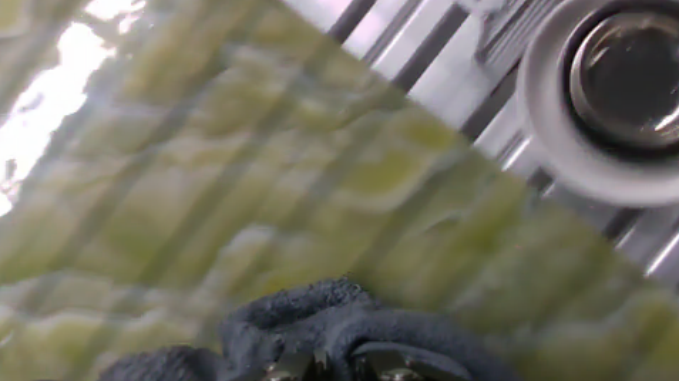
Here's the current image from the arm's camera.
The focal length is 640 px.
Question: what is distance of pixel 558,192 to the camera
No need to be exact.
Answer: 299 mm.

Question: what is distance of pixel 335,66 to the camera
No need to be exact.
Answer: 313 mm.

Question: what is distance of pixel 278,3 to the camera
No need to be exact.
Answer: 317 mm.

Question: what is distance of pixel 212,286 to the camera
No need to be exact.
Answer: 318 mm.

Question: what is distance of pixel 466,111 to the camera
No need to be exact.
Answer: 305 mm.

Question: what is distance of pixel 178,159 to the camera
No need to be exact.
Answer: 322 mm.

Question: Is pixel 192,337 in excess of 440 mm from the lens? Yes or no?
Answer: No.

